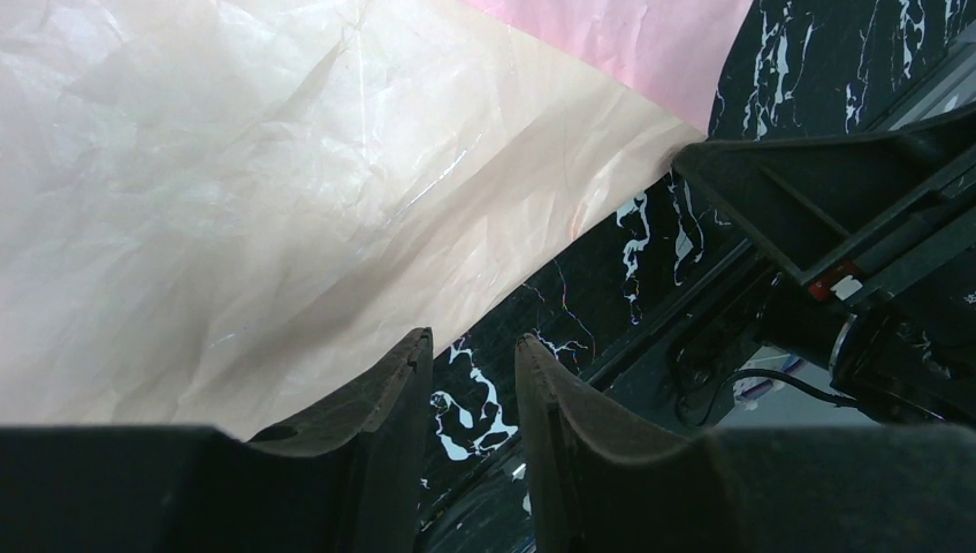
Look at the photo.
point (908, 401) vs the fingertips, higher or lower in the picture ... Lower
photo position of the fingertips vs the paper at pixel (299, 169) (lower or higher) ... Lower
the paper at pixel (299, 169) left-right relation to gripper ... Left
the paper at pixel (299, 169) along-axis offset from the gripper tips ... 4.6 centimetres
